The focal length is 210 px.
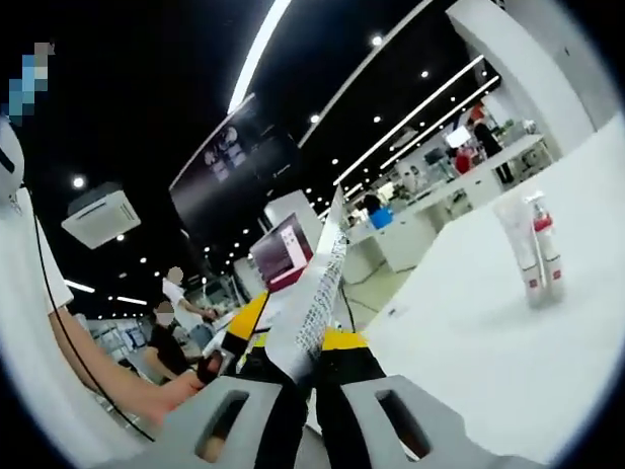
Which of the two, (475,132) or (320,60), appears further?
(475,132)

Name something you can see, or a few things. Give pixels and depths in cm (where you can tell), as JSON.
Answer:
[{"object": "white tabletop", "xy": [471, 337], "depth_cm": 26.3}, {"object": "flat silver sachet", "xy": [314, 298]}, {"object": "upright tubes", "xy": [537, 251]}]

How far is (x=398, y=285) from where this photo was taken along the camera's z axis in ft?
8.654

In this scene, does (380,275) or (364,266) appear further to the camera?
(364,266)

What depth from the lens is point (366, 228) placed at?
354.0 cm

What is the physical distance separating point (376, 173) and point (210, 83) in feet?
16.578

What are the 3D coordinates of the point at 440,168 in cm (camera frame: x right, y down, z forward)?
(317.4, -162.6, 447.0)

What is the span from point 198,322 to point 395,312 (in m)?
2.088

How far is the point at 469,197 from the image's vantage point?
184.4 cm

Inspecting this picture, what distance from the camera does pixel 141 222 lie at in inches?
87.43

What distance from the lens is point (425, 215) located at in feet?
9.003

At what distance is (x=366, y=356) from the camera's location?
0.076m

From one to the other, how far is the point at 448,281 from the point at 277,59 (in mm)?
2426

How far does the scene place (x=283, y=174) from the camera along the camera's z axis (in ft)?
2.137

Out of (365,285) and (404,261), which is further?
(365,285)

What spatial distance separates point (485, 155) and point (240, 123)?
15.038 feet

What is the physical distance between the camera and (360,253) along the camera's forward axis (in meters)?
3.937

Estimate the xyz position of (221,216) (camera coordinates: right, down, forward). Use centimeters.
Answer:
(-34.2, -6.8, 75.3)
